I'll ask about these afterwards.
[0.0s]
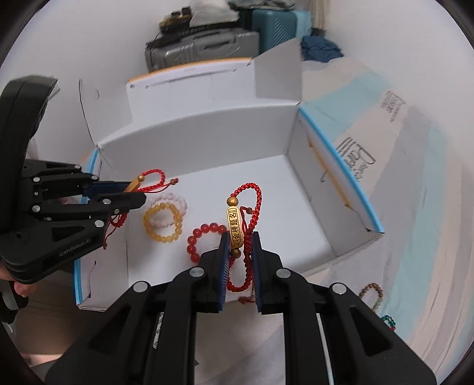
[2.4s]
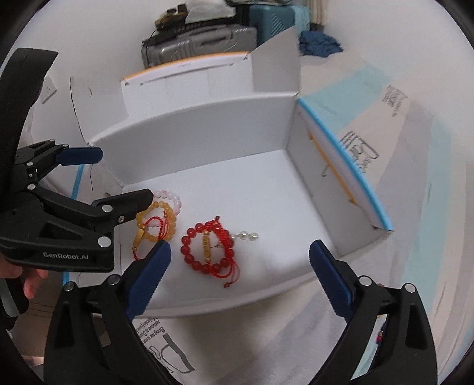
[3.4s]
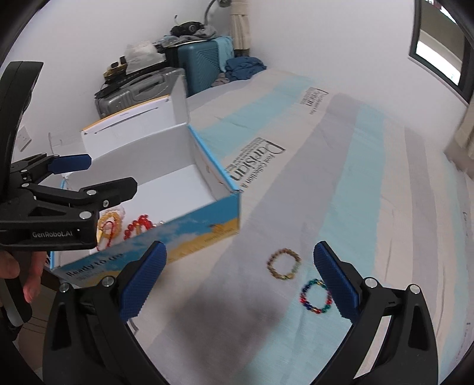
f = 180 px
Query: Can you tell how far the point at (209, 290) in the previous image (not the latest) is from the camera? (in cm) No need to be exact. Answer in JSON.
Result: {"estimate_cm": 21}
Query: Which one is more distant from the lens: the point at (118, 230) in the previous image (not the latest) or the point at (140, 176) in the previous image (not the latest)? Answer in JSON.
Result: {"estimate": "point at (140, 176) in the previous image (not the latest)"}
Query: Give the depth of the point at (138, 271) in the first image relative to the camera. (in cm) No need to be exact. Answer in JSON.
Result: {"estimate_cm": 23}
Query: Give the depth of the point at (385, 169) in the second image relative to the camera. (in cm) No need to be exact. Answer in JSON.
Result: {"estimate_cm": 34}
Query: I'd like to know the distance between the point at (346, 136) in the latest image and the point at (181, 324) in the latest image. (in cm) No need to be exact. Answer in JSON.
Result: {"estimate_cm": 76}
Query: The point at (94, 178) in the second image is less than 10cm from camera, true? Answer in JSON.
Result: {"estimate": false}
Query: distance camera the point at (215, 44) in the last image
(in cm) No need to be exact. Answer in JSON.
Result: {"estimate_cm": 77}
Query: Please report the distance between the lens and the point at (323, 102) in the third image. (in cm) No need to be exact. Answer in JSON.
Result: {"estimate_cm": 74}
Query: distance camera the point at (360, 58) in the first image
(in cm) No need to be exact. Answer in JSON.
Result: {"estimate_cm": 65}
